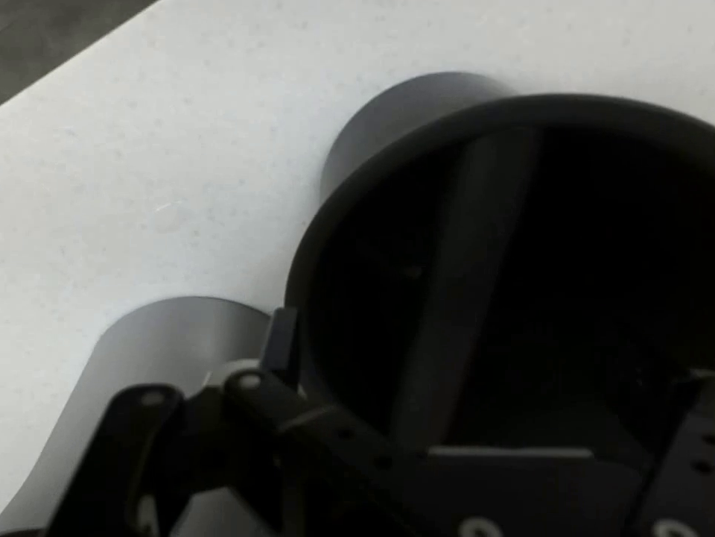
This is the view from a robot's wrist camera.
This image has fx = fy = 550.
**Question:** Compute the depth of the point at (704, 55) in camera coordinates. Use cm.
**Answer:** 30.6 cm

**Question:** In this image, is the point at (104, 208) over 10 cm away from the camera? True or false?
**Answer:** true

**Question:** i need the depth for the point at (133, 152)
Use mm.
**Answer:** 292 mm

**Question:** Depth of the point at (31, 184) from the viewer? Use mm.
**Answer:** 295 mm

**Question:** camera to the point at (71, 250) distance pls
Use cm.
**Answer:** 31.8 cm

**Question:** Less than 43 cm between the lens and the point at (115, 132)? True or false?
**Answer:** true

